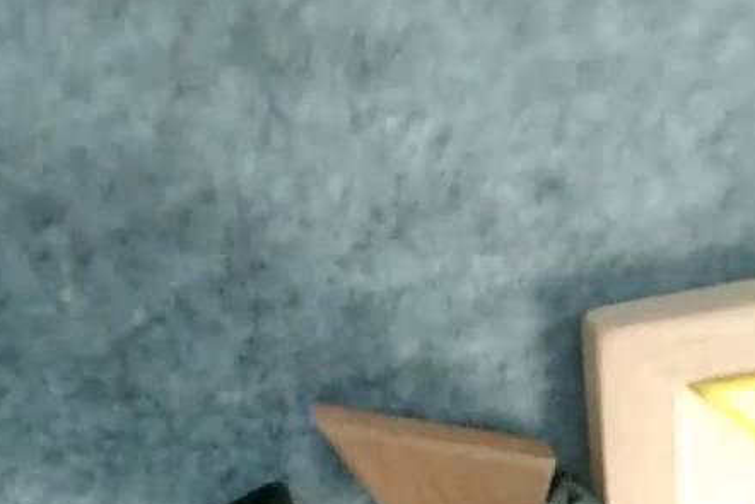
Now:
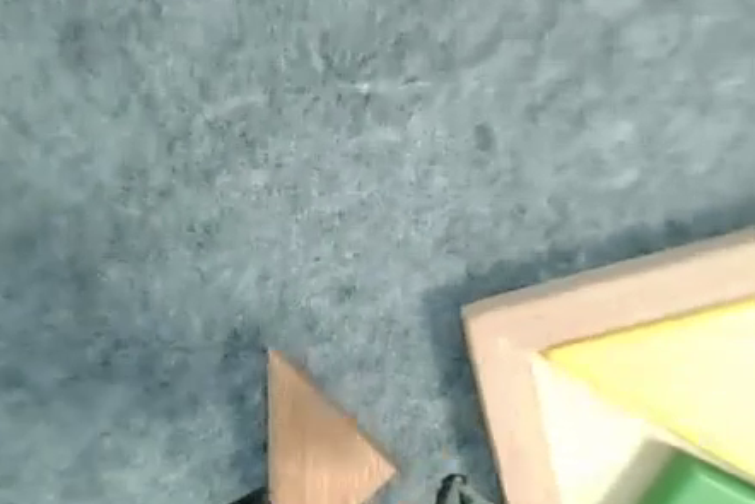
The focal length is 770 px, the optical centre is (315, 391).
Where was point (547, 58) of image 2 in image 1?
out of view
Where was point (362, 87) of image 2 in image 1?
out of view
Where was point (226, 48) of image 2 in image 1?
out of view
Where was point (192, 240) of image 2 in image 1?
[356, 60]
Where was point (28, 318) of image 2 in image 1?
[84, 129]
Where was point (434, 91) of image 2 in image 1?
out of view
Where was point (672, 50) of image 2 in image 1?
out of view
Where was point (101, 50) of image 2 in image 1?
out of view
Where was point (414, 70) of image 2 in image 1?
out of view
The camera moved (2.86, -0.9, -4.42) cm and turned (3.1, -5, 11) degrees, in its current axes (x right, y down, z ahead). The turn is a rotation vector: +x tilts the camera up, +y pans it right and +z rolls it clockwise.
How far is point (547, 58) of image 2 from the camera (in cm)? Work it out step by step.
In image 1: out of view, so can't triangulate
Depth by eye ≈ 12.7 cm
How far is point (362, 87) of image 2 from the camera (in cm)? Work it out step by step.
In image 1: out of view, so can't triangulate
Depth by eye ≈ 13.1 cm
